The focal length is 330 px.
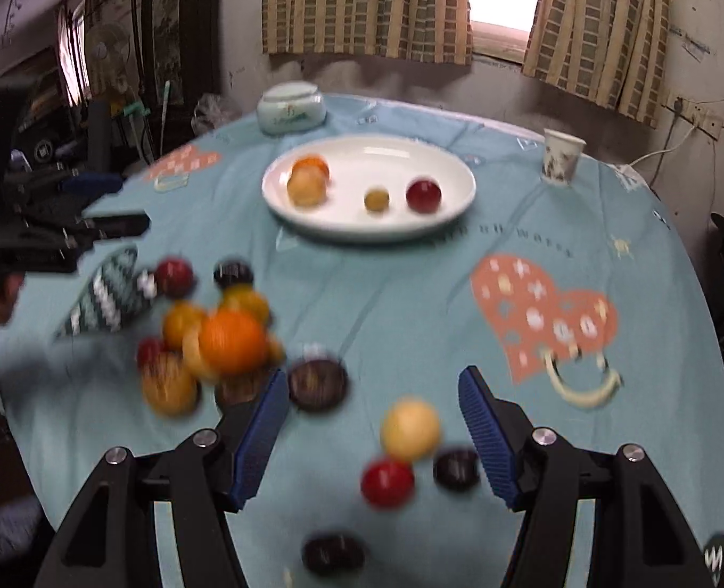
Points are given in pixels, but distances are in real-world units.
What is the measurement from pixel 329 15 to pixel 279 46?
271 mm

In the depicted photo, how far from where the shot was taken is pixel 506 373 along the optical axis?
224 mm

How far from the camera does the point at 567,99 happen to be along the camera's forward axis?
790 mm

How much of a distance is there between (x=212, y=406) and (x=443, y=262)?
0.24 meters

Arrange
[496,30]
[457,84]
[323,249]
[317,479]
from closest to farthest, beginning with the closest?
[317,479] → [323,249] → [496,30] → [457,84]

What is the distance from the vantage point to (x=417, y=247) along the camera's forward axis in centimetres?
32.0

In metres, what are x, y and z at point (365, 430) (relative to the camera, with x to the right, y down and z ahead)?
(0.002, 0.088, 0.198)

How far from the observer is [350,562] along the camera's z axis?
126 mm

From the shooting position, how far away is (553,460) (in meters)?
0.06

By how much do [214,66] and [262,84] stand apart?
34.5cm

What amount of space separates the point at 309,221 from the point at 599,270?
0.31m

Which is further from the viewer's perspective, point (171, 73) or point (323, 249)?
point (171, 73)

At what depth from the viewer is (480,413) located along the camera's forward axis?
0.299 feet

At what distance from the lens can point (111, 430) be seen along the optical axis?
17.9 centimetres

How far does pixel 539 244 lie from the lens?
0.32 metres

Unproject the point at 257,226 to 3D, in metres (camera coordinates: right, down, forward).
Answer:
(-0.117, -0.074, 0.346)

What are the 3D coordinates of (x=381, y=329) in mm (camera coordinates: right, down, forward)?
(15, 27, 253)

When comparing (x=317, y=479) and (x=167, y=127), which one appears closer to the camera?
(x=317, y=479)

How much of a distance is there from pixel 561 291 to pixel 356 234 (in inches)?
8.10

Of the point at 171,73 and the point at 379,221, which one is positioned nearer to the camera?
the point at 379,221

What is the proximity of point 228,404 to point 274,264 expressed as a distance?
15.5 centimetres

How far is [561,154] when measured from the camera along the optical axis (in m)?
0.40

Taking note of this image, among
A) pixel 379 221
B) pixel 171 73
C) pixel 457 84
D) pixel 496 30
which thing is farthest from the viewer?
pixel 171 73
